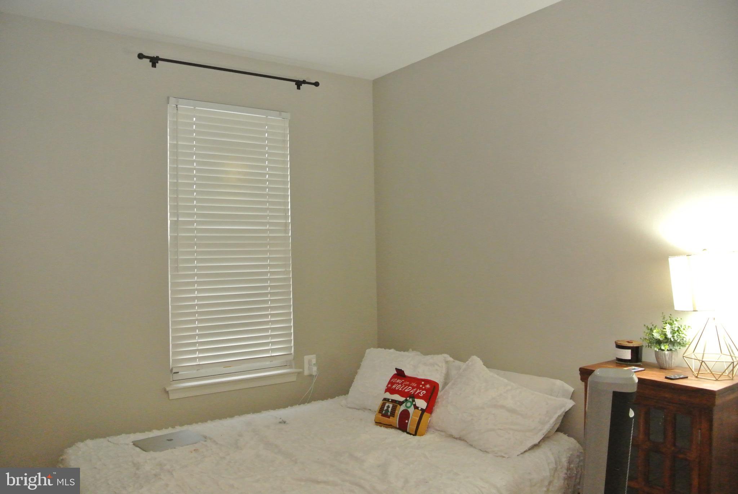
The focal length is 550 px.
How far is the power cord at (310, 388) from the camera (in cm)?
348.7
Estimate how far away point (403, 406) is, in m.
2.891
